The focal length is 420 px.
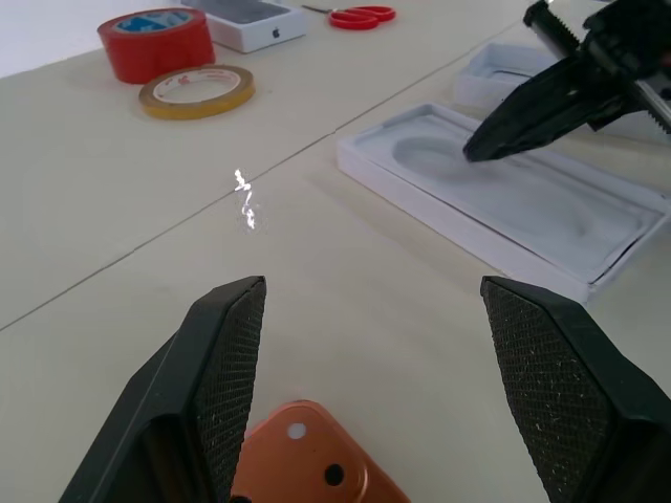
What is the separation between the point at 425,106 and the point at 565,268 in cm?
17.3

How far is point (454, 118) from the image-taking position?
300 mm

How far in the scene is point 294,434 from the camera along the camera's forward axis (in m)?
0.145

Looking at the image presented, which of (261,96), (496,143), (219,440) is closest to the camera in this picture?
(219,440)

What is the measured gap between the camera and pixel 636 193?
222 millimetres

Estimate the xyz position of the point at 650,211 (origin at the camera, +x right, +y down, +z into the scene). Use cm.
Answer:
(16.9, -2.3, 21.8)

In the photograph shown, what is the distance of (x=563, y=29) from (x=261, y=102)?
24.5cm

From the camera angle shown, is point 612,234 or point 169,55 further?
point 169,55

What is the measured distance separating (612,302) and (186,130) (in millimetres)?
321

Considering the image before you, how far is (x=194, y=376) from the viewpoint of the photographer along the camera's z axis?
0.062 m

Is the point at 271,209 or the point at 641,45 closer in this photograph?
the point at 641,45

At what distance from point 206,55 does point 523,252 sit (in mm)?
397

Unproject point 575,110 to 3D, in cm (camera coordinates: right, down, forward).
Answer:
(12.7, -7.6, 21.7)

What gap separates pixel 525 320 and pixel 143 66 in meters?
0.453

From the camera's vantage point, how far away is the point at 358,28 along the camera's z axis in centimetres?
51.7

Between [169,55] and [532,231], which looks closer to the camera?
[532,231]

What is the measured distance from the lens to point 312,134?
0.324 meters

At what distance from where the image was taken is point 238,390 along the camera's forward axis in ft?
0.253

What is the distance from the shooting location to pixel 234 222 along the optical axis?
248 millimetres

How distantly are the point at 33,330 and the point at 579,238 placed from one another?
0.274 metres

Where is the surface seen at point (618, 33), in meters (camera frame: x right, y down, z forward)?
(0.135, -0.105, 0.194)

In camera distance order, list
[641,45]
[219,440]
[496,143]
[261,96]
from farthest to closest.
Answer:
1. [261,96]
2. [496,143]
3. [641,45]
4. [219,440]

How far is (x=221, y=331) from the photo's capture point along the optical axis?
0.235 feet
